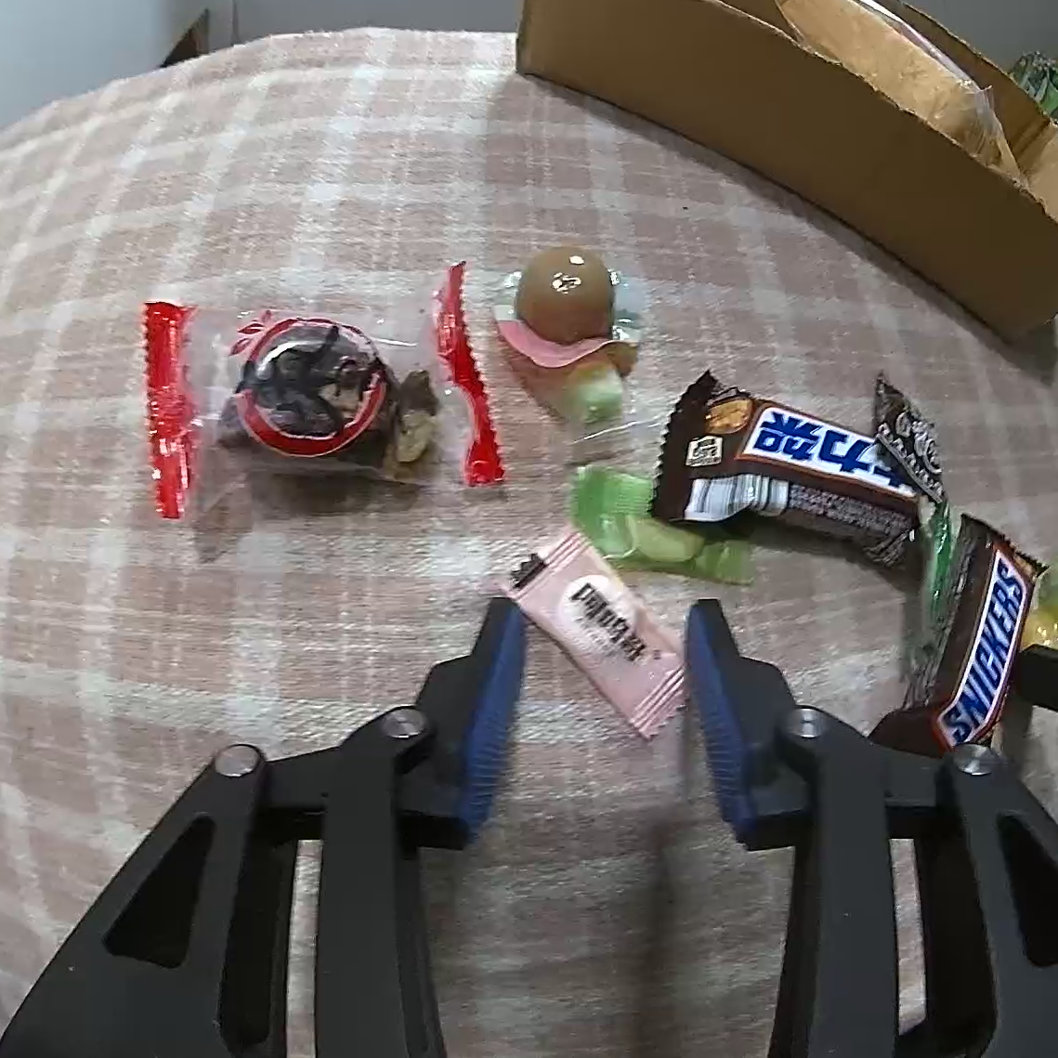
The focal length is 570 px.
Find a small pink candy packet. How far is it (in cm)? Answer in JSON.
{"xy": [572, 594], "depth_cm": 12.9}
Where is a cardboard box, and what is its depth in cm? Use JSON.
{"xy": [650, 11], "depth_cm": 14.8}
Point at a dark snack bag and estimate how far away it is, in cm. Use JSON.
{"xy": [737, 451], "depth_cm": 13.5}
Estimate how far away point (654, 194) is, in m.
0.18
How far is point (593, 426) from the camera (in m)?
0.15
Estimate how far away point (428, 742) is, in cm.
7.4
